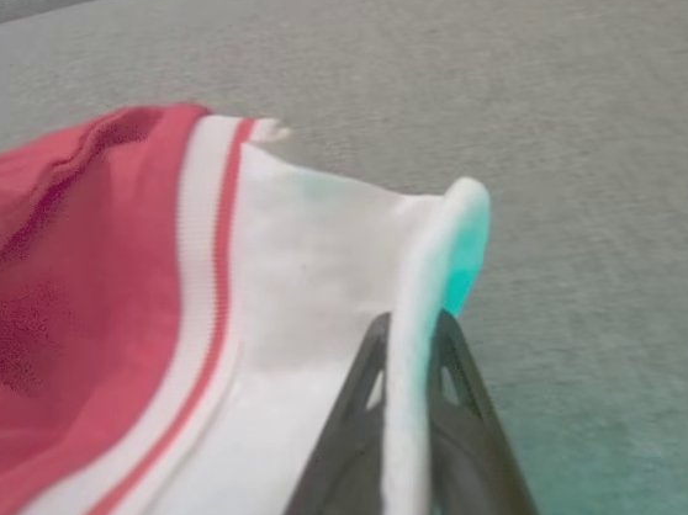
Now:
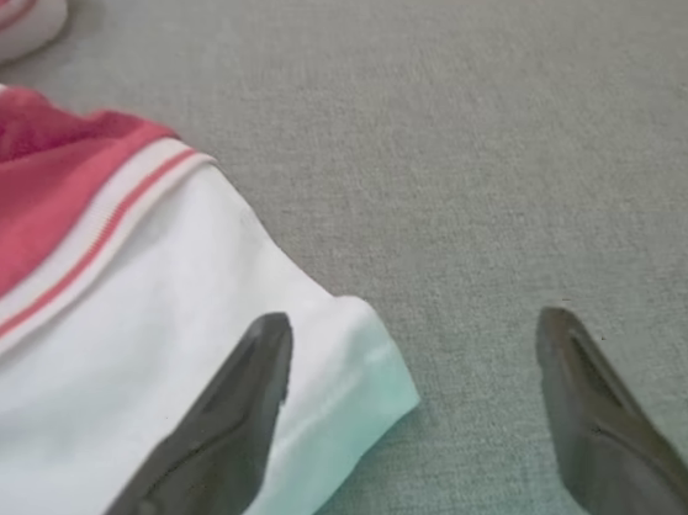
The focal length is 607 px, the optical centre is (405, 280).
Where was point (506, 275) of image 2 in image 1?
out of view
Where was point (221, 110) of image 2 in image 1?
[393, 143]
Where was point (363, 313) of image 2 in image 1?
moved
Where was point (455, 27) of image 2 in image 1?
out of view
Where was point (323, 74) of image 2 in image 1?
[509, 80]
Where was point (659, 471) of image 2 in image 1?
on the gripper
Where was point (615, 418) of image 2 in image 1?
on the gripper
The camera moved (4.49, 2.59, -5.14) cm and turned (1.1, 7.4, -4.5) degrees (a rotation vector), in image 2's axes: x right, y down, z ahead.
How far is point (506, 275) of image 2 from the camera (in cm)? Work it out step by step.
Same point in image 1: out of view, so can't triangulate
Estimated depth ≈ 18.3 cm
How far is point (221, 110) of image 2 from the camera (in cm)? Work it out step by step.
Same point in image 1: (393, 143)
Lens distortion: small
Corrected for the turn = (393, 143) rotated by (-1.1, -7.4, 4.5) degrees = (325, 150)
Parallax in x = 325 - 221 = 104 px
Pixels from centre = 325 - 405 = -80 px
Depth = (focal length · move right - pixels from centre · move ahead) / parallax = (607 · 4.49 - (-80) · (-5.14)) / 104 = (2725.43 - 411.2) / 104 = 2314.23 / 104 = 22.3 cm
